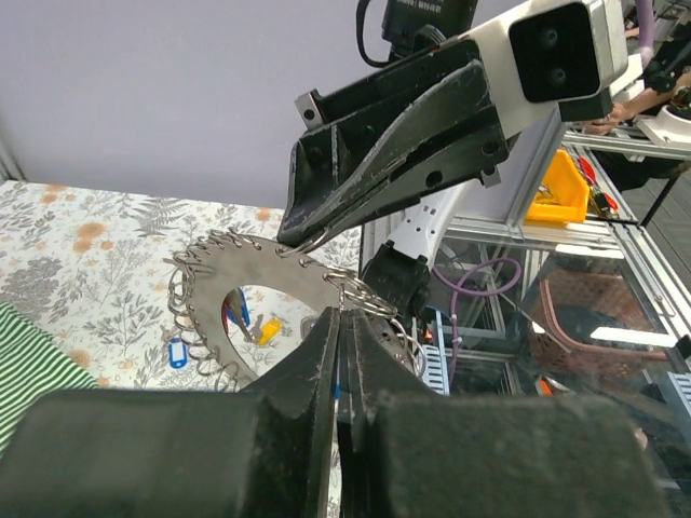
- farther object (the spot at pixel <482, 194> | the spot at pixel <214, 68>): the spot at pixel <482, 194>
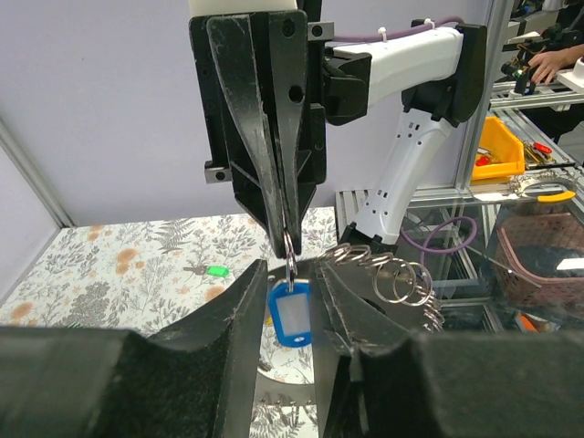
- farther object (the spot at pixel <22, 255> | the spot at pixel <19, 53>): the spot at pixel <22, 255>
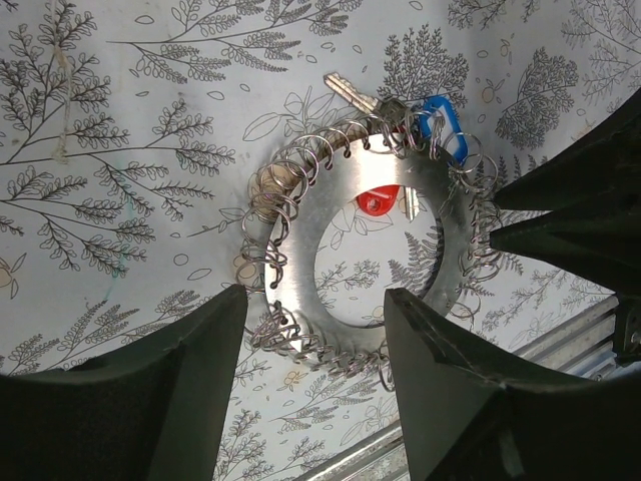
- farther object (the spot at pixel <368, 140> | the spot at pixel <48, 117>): the spot at pixel <368, 140>
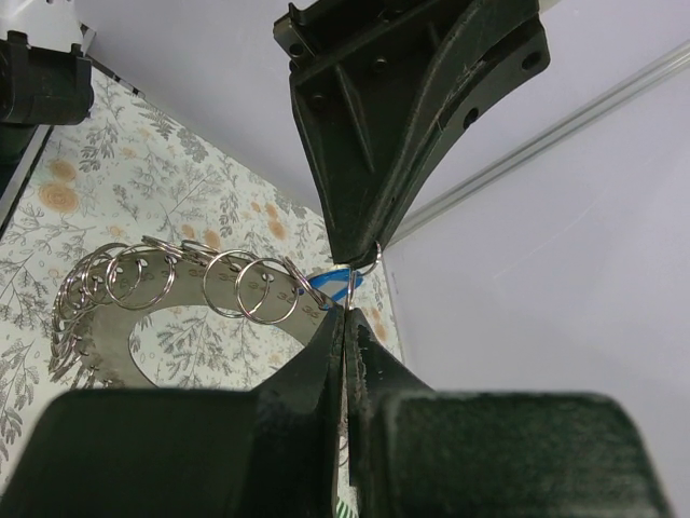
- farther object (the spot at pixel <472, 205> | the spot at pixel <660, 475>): the spot at pixel <472, 205>
